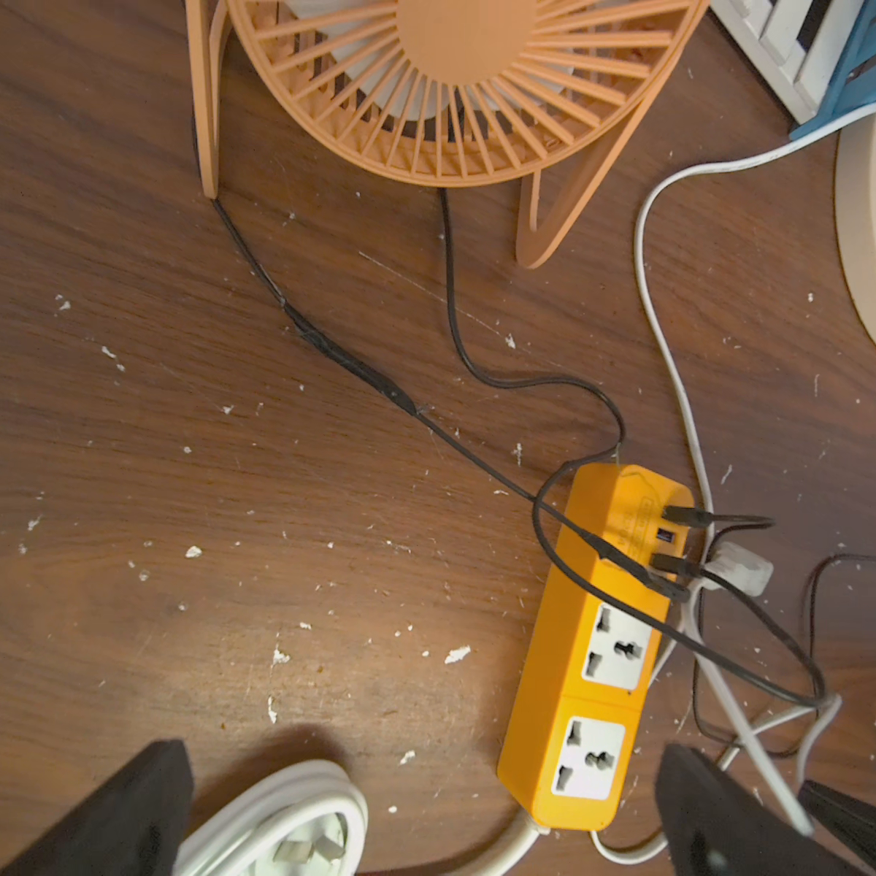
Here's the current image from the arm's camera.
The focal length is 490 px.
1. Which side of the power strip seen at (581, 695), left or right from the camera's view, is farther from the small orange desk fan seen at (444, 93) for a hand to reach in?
right
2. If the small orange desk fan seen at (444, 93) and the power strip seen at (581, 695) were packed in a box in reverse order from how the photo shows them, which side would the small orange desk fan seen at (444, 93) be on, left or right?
right
